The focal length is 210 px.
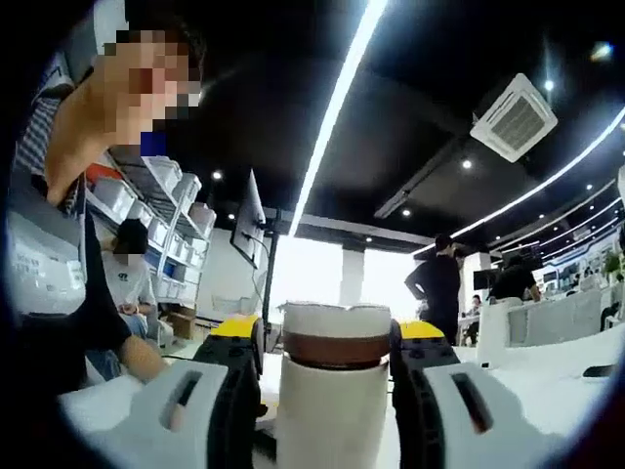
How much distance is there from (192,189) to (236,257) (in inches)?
99.08

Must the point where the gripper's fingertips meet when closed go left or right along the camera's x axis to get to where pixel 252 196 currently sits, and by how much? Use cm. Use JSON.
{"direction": "left", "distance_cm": 34.4}

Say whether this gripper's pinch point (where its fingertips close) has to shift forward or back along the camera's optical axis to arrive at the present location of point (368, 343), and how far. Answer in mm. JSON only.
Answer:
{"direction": "back", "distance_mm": 40}

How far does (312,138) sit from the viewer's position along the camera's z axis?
249.3 cm

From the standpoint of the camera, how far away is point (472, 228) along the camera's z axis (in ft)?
12.351

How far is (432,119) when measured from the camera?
1.940 meters

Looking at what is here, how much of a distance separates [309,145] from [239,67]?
1.385 metres

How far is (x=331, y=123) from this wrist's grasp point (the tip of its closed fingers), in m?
2.001

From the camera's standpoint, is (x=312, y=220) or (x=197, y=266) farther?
(x=312, y=220)

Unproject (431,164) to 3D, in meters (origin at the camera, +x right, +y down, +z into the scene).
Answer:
(1.568, -0.925, 2.604)

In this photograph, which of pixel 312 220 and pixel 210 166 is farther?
pixel 312 220

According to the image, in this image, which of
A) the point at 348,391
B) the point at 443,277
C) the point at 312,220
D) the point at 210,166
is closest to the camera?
the point at 348,391

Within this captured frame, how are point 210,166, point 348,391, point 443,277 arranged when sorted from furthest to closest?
point 210,166 > point 443,277 > point 348,391

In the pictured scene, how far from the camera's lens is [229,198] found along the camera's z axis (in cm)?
401.5

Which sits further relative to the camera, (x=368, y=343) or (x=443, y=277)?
(x=443, y=277)

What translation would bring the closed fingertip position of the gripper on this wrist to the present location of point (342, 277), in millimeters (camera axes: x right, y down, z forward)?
(462, 1143, 4851)

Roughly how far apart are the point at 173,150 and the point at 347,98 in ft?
9.798

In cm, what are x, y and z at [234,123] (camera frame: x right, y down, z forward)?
(-116.5, -138.4, 229.5)

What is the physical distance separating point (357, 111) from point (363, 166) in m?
0.974

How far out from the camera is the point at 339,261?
5.134 m

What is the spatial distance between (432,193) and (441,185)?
0.965 feet

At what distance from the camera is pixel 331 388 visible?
7.8 centimetres

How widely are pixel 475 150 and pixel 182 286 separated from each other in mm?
4599

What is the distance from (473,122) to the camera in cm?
162.6

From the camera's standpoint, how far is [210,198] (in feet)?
13.407

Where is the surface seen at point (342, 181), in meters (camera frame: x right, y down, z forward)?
(0.315, -0.773, 3.321)

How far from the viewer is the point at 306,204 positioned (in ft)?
13.420
